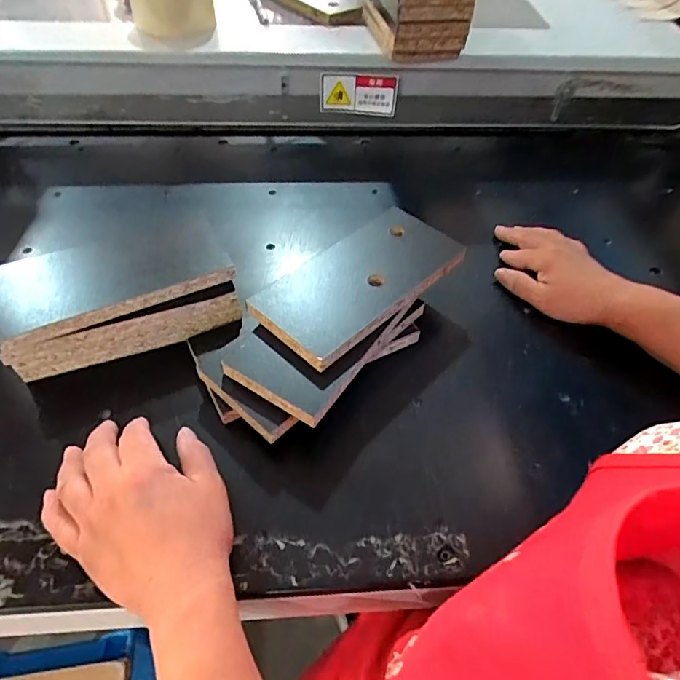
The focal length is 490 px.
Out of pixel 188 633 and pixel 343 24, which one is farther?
pixel 343 24

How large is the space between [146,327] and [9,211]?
0.317m

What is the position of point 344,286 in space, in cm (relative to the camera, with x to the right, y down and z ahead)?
(0.3, -4.6, 42.4)

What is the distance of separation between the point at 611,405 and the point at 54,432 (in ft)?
1.518

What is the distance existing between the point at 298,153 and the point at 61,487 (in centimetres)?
54.3

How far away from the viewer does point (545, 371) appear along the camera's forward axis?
0.452 meters

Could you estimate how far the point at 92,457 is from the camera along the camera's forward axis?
1.093 ft

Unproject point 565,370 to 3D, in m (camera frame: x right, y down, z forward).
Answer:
(0.206, 0.028, 0.450)

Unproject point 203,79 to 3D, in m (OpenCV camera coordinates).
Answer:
(-0.171, -0.325, 0.615)

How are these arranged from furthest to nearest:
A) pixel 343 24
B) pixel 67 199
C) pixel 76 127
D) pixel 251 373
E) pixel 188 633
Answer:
pixel 343 24 → pixel 76 127 → pixel 67 199 → pixel 251 373 → pixel 188 633

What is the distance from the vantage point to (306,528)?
345 mm

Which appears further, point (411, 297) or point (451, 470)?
point (411, 297)

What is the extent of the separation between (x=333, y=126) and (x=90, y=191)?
0.334 metres

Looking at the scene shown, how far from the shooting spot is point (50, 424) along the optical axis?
397 millimetres

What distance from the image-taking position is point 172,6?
1.946 ft

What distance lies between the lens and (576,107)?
0.752 m

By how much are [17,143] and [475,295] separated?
2.141ft

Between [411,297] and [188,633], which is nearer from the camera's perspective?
[188,633]

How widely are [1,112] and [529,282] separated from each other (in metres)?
0.701

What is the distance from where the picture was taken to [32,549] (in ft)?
1.089

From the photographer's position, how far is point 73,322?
393 millimetres

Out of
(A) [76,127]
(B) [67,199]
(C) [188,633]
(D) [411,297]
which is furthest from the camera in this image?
(A) [76,127]

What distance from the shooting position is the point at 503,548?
0.340 meters
